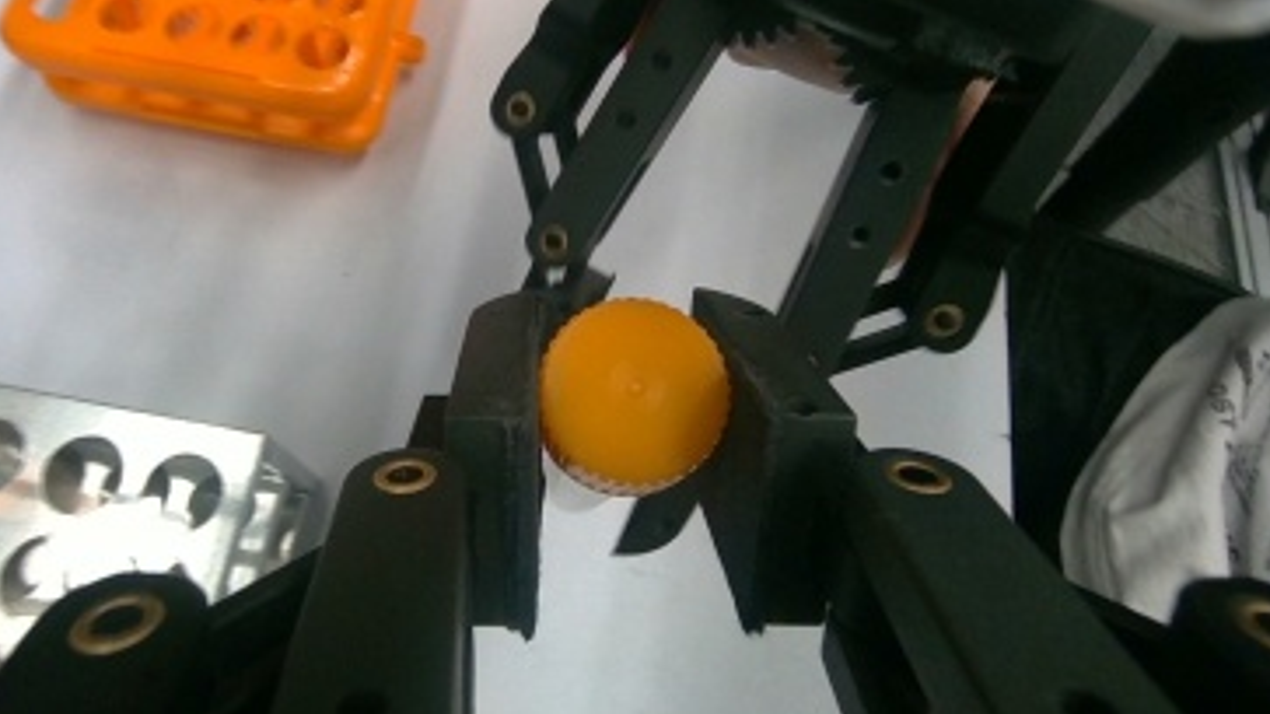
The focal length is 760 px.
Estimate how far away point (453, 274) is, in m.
0.285
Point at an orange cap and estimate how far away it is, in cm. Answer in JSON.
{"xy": [635, 386], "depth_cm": 8.3}
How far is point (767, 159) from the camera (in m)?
0.317
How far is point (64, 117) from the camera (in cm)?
29.2
